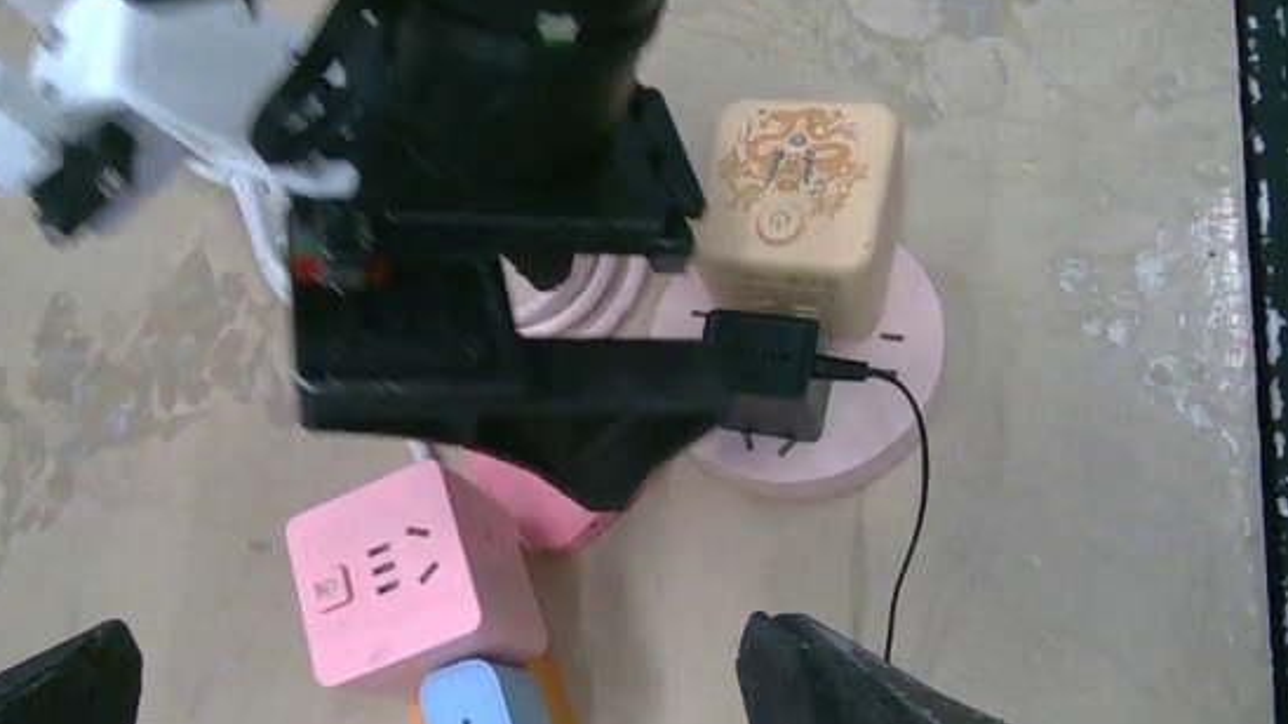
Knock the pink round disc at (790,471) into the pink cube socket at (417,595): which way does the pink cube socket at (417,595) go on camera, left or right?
left
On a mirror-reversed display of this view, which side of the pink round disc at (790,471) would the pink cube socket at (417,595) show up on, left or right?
right
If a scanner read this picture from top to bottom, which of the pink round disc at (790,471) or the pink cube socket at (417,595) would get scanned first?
the pink round disc
